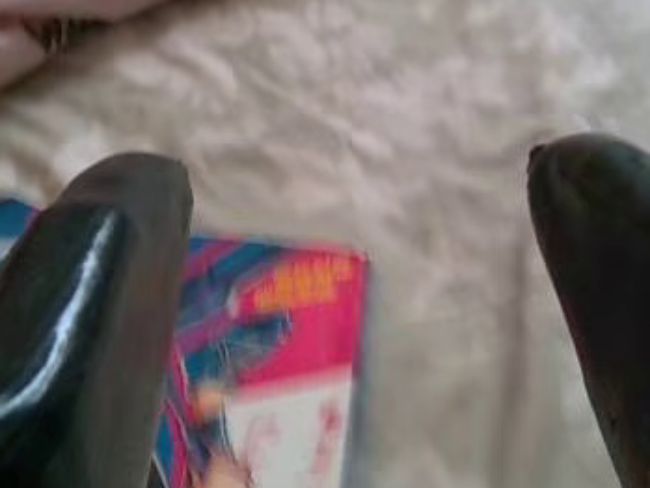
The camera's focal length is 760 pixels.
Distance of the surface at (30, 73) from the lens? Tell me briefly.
37.4 centimetres.

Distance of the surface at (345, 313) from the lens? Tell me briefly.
27.7 centimetres.

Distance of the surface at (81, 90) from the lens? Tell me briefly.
36.9 centimetres.

